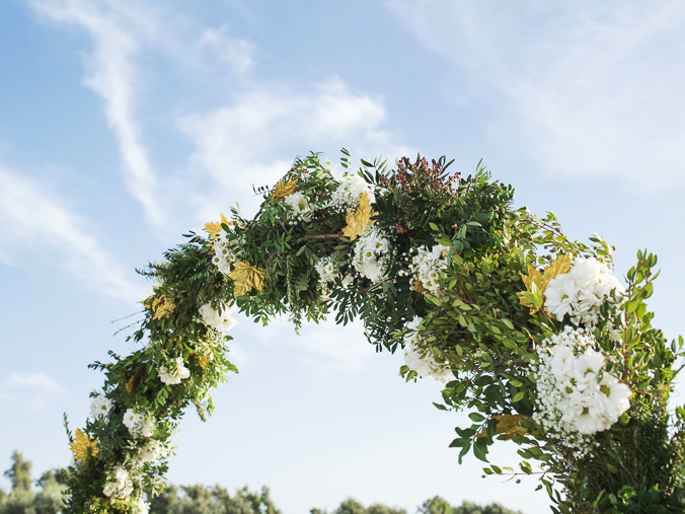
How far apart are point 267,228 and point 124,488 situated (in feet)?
8.66

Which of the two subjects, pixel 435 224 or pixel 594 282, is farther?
pixel 435 224

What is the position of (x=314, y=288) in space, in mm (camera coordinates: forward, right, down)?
(2948, -176, 199)

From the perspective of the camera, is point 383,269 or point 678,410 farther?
point 383,269

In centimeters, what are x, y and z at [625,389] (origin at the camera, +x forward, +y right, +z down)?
(146, 90, 42)

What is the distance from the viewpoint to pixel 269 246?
2.83 m

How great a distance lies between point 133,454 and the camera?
3897mm

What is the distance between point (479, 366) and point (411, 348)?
0.40 metres

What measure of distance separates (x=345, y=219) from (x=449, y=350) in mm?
1051

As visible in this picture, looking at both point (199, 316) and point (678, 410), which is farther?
point (199, 316)

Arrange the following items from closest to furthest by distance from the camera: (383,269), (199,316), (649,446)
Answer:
(649,446) < (383,269) < (199,316)

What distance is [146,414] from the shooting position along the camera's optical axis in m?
3.86

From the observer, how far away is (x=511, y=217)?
7.27 ft

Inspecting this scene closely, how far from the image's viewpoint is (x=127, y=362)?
3.87 metres

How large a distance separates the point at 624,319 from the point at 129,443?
375cm

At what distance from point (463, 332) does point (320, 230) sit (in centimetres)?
111

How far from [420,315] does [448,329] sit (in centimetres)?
34

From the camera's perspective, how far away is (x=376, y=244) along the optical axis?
7.77 feet

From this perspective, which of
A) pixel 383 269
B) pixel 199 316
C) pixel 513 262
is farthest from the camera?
pixel 199 316

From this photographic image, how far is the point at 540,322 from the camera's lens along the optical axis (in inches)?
68.5

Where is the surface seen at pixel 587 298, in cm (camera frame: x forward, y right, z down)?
(170, 90, 15)

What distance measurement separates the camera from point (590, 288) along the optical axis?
1714mm

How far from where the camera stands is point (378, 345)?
2494 millimetres
